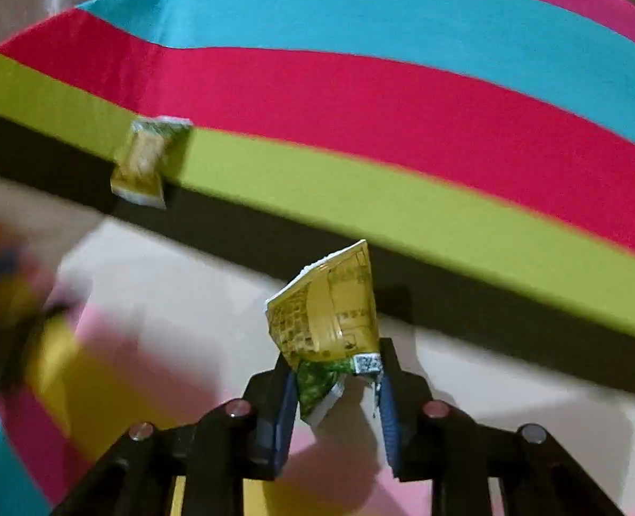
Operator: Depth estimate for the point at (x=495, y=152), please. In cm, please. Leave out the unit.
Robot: 15.2
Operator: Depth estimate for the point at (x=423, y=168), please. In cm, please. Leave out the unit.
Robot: 17.1
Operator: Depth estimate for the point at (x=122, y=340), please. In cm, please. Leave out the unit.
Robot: 14.8
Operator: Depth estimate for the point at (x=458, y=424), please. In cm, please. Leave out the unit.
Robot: 6.9
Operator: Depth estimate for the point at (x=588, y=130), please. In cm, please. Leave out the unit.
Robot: 12.2
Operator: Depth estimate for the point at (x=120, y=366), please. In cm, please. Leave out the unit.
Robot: 13.8
